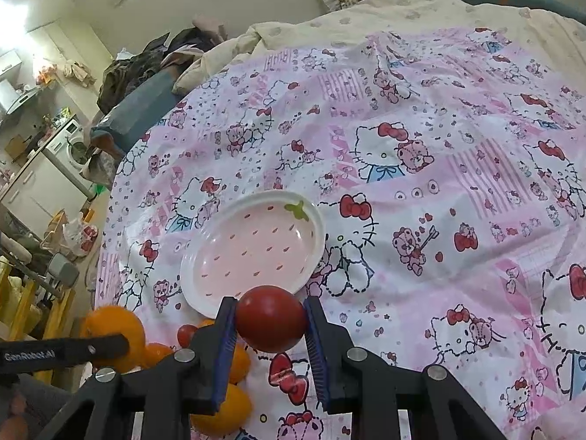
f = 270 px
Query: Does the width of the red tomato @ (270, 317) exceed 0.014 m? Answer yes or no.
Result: yes
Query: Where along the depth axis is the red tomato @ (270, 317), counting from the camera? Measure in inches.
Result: ~3.8 in
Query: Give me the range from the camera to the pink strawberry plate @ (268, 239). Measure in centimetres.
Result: ~36.5 cm
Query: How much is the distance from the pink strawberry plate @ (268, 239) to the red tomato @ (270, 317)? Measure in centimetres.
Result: ~27.0 cm
